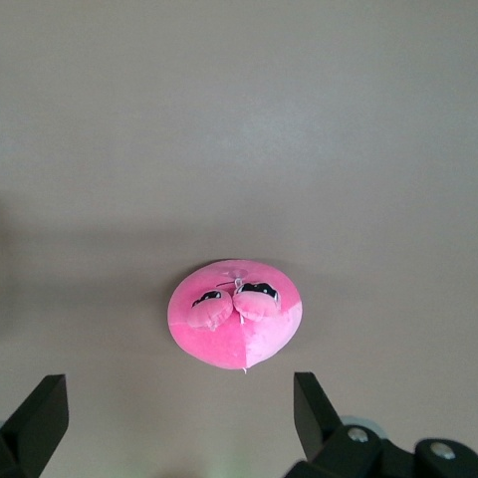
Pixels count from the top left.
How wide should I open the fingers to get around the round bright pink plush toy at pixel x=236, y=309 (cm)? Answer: 18.5 centimetres
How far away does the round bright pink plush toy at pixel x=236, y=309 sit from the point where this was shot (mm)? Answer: 459 millimetres
